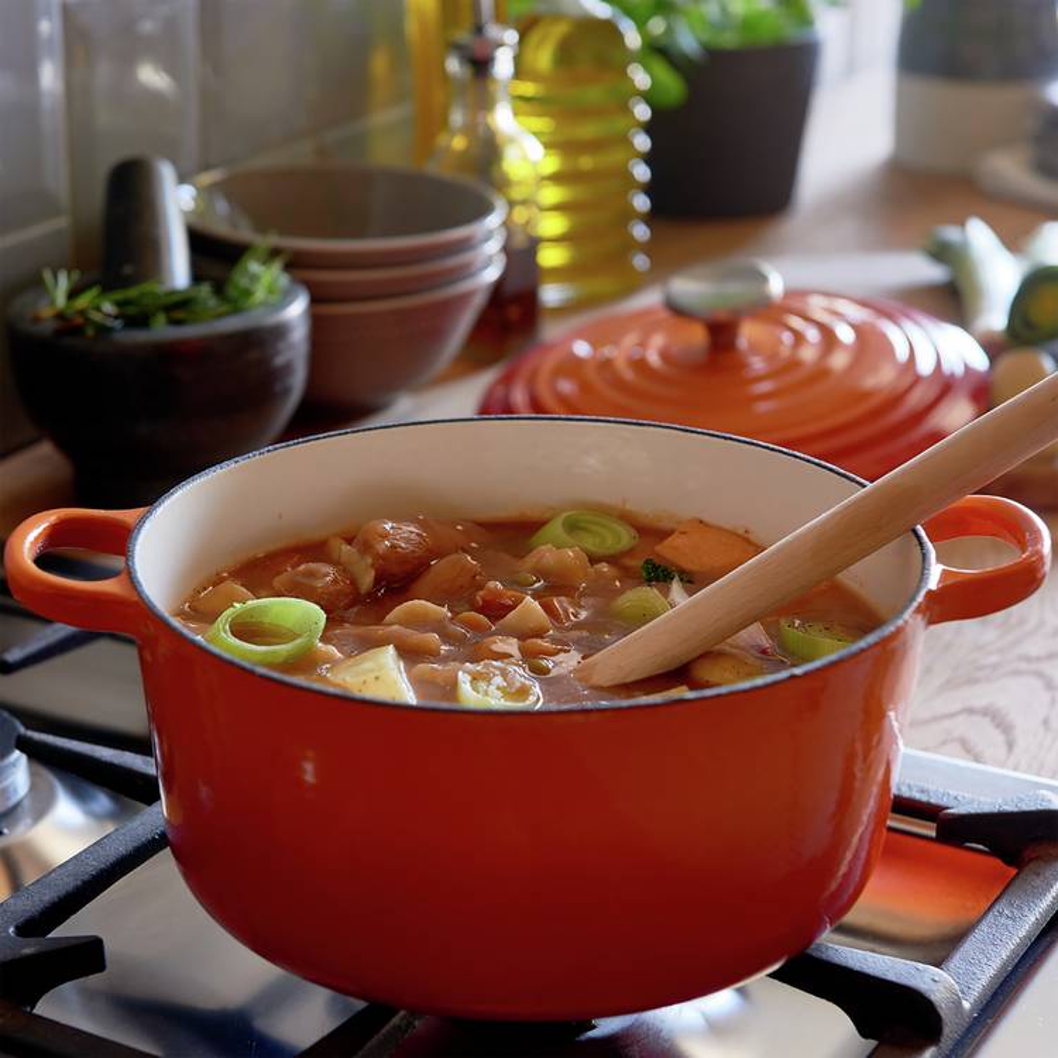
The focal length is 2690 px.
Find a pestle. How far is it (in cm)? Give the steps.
Location: (144, 226)
Opposite edges: (138, 158), (148, 278)
Size in pixels = √((148 - 138)² + (278 - 158)²) = 120 px
True size ≈ 5.5 cm
Depth = focal length · true size / size in pixels = 2690 · 5.5 / 120 = 123.3 cm
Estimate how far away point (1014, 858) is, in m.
0.972
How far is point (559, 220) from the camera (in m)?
1.557
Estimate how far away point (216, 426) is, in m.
1.206
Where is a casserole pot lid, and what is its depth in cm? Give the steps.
Location: (765, 375)
Opposite edges: (511, 367), (985, 380)
Size in pixels = √((985 - 511)² + (380 - 367)²) = 474 px
True size ≈ 23.2 cm
Depth = focal length · true size / size in pixels = 2690 · 23.2 / 474 = 131.7 cm
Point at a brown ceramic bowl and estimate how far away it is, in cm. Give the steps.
Location: (340, 213)
Opposite edges: (185, 210), (504, 216)
Size in pixels = √((504 - 185)² + (216 - 210)²) = 319 px
True size ≈ 16.6 cm
Depth = focal length · true size / size in pixels = 2690 · 16.6 / 319 = 140.0 cm
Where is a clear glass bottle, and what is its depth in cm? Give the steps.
Location: (502, 169)
Opposite edges: (483, 6), (514, 350)
Size in pixels = √((514 - 483)² + (350 - 6)²) = 345 px
True size ≈ 18.6 cm
Depth = focal length · true size / size in pixels = 2690 · 18.6 / 345 = 145.0 cm
